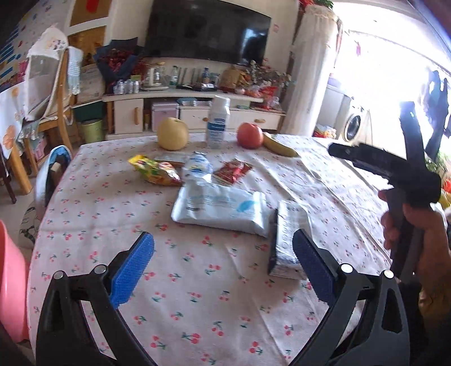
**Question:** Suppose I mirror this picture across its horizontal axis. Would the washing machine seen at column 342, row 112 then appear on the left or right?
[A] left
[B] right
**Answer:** B

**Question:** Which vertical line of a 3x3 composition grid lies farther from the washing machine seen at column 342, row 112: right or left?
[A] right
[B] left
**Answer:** B

